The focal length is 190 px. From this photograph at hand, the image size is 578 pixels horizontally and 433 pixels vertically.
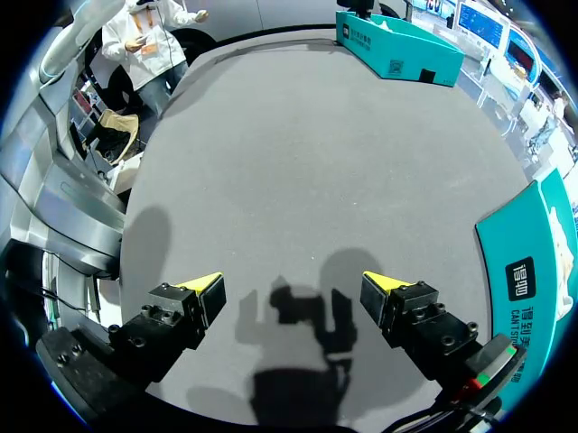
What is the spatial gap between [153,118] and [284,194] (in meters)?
2.552

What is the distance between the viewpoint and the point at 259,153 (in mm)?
293

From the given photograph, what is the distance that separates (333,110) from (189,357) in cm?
46.8

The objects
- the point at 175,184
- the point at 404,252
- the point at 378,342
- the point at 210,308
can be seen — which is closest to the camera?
the point at 210,308

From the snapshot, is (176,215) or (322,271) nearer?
(322,271)

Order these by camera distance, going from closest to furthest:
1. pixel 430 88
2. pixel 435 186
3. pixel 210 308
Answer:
pixel 210 308 < pixel 435 186 < pixel 430 88

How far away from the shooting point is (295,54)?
0.466m

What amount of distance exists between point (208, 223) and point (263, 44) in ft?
2.488

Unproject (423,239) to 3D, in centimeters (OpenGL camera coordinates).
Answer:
(17.3, -4.1, -20.4)

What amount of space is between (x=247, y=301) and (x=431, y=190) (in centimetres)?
29.7

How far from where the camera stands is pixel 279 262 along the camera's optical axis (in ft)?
0.721

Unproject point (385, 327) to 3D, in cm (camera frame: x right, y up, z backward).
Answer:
(4.9, -6.1, -7.6)

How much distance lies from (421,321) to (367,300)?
4.9 cm

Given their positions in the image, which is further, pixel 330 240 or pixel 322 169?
pixel 322 169

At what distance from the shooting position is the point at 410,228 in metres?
0.213

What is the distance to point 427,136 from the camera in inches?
10.73

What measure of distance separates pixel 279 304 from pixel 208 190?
19.5 cm

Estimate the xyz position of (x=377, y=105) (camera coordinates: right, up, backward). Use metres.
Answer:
(0.175, 0.206, -0.316)

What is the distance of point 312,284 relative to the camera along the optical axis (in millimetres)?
204

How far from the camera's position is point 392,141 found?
27.5 cm

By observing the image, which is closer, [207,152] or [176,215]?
[176,215]

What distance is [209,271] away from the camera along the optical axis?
8.82 inches

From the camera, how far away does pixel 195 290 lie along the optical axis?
8.3 centimetres
